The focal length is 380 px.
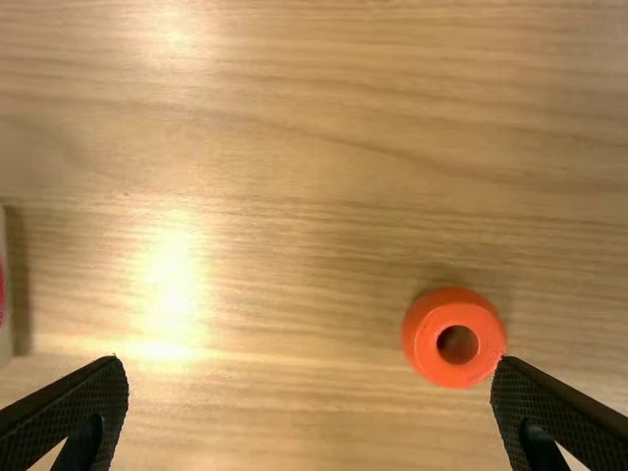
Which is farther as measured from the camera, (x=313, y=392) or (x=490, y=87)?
(x=313, y=392)

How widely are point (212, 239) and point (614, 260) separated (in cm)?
18.3

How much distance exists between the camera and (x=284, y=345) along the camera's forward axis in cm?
18.6

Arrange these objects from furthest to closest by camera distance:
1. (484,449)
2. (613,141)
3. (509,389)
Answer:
(484,449), (613,141), (509,389)

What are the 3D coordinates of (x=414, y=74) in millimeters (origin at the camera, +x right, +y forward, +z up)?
(47, 166, 71)

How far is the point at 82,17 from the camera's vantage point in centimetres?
17.5

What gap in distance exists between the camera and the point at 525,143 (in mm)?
165

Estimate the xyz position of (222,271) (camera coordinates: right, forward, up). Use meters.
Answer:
(-0.041, 0.184, -0.016)

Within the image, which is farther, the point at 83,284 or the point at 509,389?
the point at 83,284

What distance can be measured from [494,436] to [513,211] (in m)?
0.109

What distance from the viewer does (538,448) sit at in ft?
0.260

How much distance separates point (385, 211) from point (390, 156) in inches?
0.97

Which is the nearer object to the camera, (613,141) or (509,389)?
(509,389)

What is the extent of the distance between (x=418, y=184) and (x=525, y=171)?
0.047 meters

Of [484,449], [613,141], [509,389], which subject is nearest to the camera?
[509,389]

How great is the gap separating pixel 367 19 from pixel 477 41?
4.8 centimetres

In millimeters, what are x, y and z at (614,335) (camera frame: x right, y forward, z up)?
(140, 172, -45)

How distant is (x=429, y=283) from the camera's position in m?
0.176

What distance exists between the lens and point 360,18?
0.165 metres

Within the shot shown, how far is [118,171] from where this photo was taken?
0.182 metres

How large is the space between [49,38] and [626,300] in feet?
0.958

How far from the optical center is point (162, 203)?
18.2 centimetres

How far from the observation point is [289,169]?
0.175 m
